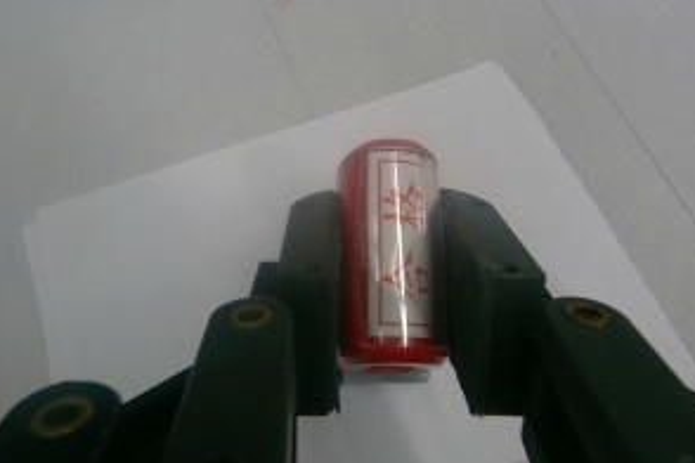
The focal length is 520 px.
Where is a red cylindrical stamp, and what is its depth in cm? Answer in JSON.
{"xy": [388, 190], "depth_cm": 9.6}
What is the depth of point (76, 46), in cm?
16.4
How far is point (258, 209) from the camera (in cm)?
14.4
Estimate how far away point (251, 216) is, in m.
0.143
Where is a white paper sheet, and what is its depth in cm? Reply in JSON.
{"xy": [145, 249], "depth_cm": 13.9}
